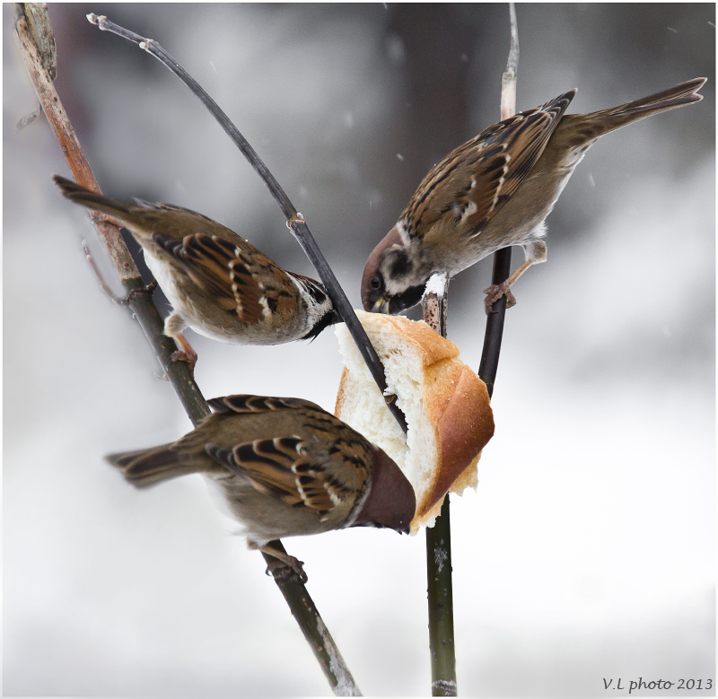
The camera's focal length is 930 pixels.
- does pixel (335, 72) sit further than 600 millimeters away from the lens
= no
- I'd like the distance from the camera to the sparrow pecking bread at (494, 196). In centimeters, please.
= 34.6
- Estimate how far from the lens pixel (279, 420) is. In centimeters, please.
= 26.8
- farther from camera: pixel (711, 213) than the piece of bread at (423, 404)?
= yes
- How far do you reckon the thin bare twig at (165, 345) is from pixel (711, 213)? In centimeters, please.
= 21.6
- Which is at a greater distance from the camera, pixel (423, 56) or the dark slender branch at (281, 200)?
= pixel (423, 56)
